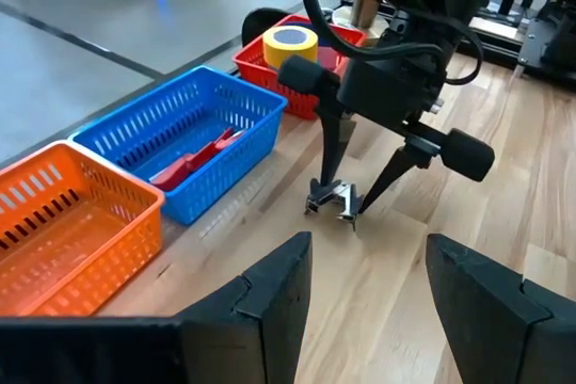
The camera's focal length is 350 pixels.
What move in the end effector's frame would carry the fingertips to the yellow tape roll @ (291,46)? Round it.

Left by 0.06 metres / up by 0.08 metres / forward by 0.30 metres

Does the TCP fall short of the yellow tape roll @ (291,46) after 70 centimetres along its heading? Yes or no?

No

